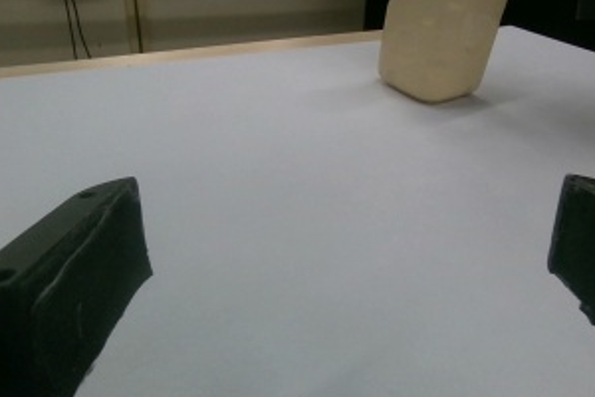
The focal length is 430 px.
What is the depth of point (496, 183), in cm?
29.4
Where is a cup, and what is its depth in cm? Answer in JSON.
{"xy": [445, 4], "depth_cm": 34.6}
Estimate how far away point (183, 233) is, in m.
0.229
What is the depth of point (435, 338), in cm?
18.8
